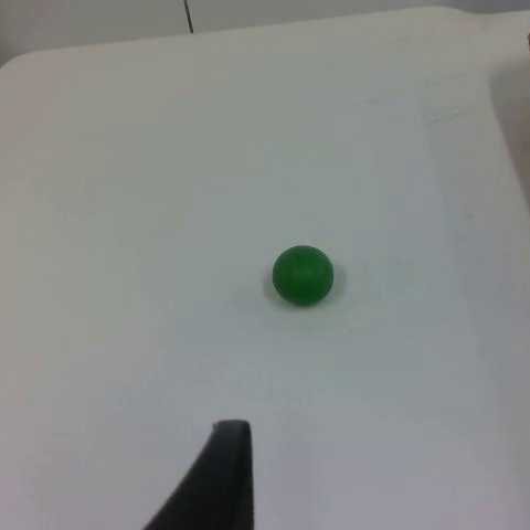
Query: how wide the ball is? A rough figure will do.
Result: It measures about 44 mm.
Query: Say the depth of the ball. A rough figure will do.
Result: The depth is 470 mm.
